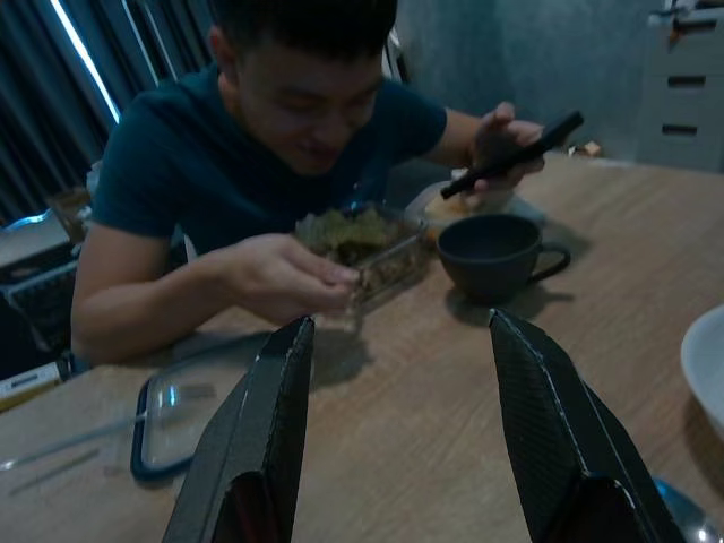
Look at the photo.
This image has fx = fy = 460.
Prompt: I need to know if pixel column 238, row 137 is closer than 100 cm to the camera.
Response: Yes

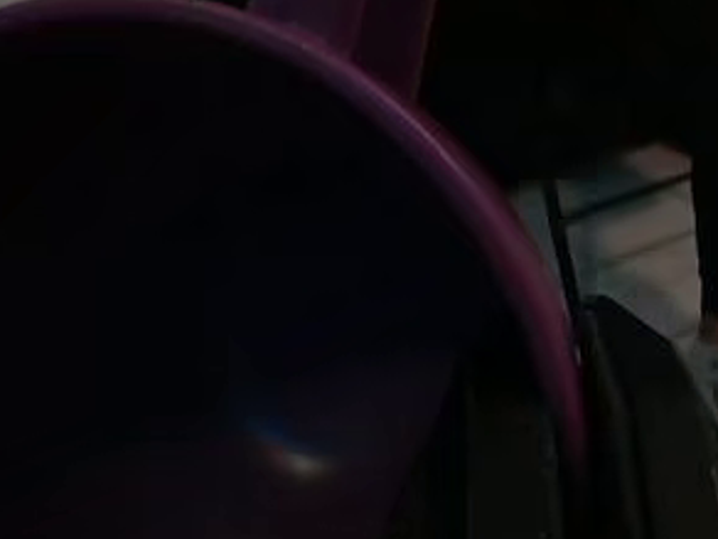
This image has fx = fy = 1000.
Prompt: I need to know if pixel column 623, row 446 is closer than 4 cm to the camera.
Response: No

